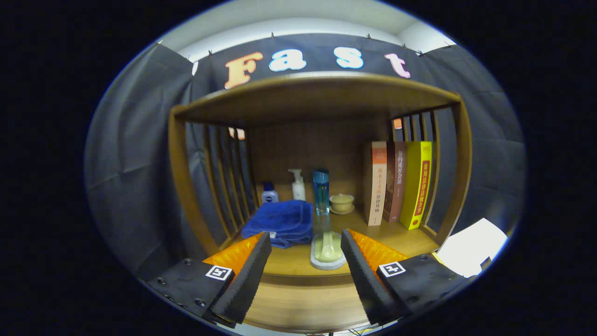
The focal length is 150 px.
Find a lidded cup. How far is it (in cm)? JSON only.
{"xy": [342, 203], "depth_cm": 54.0}
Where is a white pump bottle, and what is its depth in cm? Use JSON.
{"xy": [298, 185], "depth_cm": 60.3}
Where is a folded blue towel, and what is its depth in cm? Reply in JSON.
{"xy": [282, 221], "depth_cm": 42.1}
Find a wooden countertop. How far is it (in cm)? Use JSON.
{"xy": [298, 263], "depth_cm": 31.3}
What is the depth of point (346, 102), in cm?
33.8
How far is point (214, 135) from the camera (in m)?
0.37
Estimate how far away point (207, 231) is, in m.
0.30
